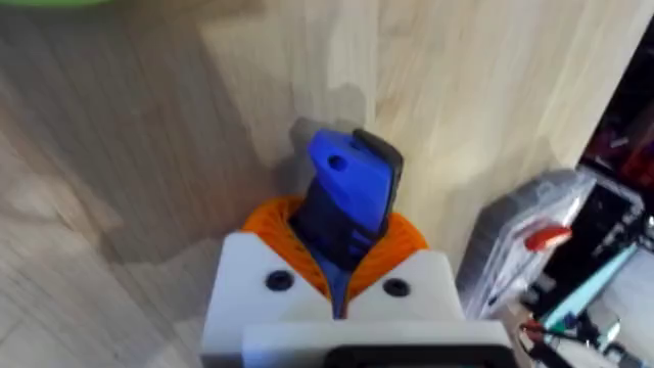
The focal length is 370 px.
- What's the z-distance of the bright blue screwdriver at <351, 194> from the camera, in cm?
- Somewhere near 16.6 cm.
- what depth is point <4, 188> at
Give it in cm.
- Around 11.2 cm.
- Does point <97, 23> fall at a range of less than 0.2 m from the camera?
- Yes
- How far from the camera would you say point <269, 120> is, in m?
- That's 0.154 m.
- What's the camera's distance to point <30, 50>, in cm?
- Roughly 9.8 cm from the viewpoint.
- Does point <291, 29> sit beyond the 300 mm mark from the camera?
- No
